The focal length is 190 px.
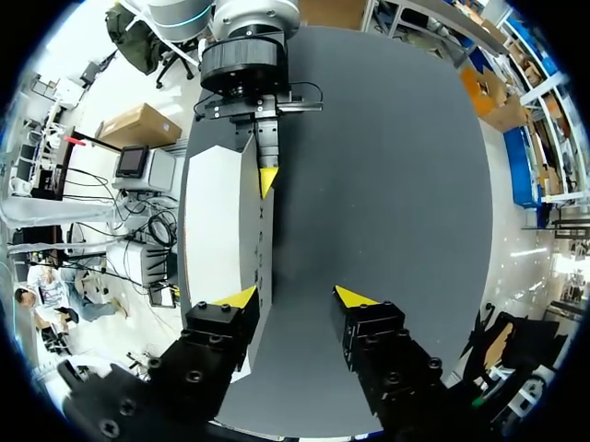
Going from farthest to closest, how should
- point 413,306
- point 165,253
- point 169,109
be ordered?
1. point 169,109
2. point 165,253
3. point 413,306

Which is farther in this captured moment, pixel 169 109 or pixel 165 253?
pixel 169 109

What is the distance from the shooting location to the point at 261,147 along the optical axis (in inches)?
7.42

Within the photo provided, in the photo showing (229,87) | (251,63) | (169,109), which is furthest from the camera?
(169,109)

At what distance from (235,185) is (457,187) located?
412 mm

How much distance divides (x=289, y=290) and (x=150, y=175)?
0.99 m

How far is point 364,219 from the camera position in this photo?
30.6cm

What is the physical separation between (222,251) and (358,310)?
105 mm

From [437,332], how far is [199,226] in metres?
0.48

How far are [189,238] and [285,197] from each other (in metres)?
0.19

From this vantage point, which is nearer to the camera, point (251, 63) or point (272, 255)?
point (251, 63)

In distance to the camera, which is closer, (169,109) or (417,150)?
(417,150)

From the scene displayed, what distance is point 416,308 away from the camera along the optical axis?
29.6 cm

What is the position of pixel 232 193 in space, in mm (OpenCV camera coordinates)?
(-48, -21, 138)

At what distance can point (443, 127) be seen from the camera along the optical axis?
300mm

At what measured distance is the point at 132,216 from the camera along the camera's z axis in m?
0.84

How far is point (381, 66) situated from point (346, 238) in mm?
399

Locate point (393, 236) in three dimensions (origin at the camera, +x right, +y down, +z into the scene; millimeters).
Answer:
(163, 25, 303)

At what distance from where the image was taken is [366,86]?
1.015 feet

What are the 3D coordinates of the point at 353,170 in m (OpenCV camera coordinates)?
(0.094, -0.085, 0.308)

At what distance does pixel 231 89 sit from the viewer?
13.6 cm

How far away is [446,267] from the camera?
0.29 m

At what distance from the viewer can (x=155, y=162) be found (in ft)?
2.71
